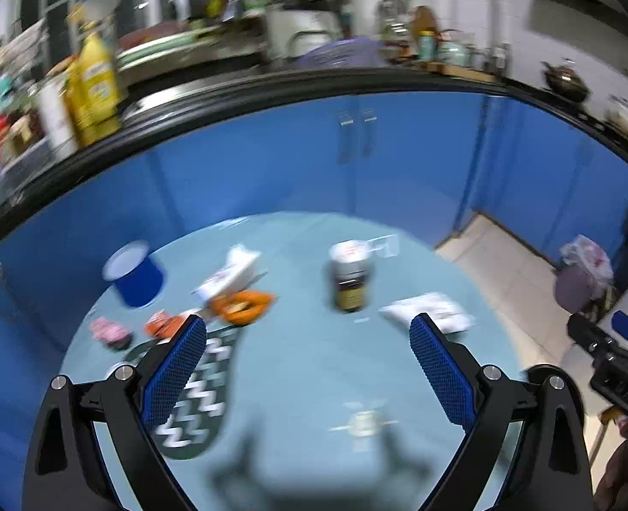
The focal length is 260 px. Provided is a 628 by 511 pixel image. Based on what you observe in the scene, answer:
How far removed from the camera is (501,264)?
3.588ft

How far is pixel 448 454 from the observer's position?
6.14 inches

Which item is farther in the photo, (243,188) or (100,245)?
(243,188)

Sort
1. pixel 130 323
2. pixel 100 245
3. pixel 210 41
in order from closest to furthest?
pixel 130 323
pixel 100 245
pixel 210 41

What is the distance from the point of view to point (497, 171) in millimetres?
1140

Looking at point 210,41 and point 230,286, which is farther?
point 210,41

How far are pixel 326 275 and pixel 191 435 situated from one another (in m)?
0.232

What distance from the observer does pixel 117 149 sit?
26.2 centimetres

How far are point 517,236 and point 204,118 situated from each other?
158.5cm

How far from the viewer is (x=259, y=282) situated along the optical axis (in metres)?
0.314

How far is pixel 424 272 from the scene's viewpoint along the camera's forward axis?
312 mm

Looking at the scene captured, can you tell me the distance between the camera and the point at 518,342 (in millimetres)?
790

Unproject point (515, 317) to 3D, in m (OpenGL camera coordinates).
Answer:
(0.868, -0.272, -0.873)

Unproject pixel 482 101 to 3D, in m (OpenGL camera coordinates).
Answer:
(0.648, 0.581, -0.732)

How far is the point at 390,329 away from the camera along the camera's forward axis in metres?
0.258

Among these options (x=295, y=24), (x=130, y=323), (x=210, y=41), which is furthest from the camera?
(x=295, y=24)

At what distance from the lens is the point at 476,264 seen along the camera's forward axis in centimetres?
110.6

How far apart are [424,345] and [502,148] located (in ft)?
4.820

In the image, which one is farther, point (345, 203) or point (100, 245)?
point (345, 203)

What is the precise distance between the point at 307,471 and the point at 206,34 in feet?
2.880

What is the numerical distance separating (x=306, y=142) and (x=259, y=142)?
93 mm

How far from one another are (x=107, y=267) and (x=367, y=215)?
594 mm

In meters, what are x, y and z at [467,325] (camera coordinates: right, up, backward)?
(0.150, -0.070, -0.222)
